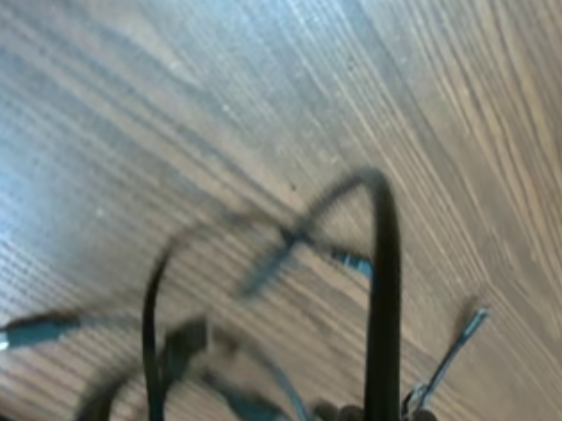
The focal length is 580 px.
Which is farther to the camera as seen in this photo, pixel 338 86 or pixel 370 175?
pixel 370 175

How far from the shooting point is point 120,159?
12.21 inches

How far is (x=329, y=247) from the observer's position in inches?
14.34

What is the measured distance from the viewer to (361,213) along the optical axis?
360 mm

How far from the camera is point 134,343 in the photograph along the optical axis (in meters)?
0.359

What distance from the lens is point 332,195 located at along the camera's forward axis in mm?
349

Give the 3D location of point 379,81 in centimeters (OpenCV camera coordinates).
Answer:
(5.6, -7.3, 32.5)

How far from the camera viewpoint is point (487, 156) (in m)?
0.366

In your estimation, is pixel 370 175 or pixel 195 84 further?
pixel 370 175

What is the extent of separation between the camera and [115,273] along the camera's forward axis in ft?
1.103

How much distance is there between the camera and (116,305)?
0.345 metres

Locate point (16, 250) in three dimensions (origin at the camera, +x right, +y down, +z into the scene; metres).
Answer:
(-0.128, 0.021, 0.318)

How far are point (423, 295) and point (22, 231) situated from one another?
248mm

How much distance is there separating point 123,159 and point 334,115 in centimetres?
11.2

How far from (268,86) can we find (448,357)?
26.1 centimetres

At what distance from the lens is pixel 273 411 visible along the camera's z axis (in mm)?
413

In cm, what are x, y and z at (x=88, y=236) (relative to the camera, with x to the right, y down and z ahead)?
(-9.7, 1.4, 32.3)

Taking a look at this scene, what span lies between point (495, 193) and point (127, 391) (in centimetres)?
26.7

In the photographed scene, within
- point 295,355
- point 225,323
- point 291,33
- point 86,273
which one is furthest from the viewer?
point 295,355

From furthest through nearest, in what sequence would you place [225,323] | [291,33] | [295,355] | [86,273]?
1. [295,355]
2. [225,323]
3. [86,273]
4. [291,33]

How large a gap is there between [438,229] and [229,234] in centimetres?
13.9

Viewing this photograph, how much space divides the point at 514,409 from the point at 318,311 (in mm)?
246

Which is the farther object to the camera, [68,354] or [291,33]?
[68,354]
